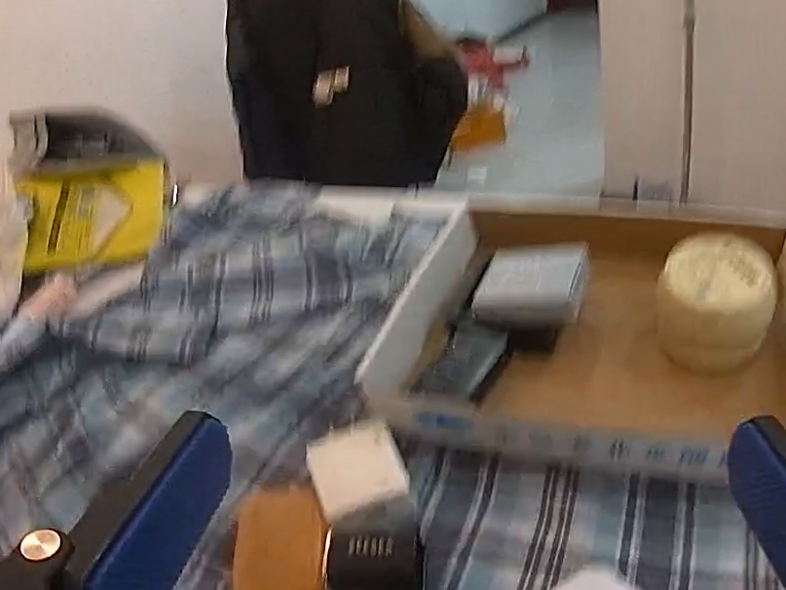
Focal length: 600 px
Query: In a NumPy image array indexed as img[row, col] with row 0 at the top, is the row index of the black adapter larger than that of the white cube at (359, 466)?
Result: yes
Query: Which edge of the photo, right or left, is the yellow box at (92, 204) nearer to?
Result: left
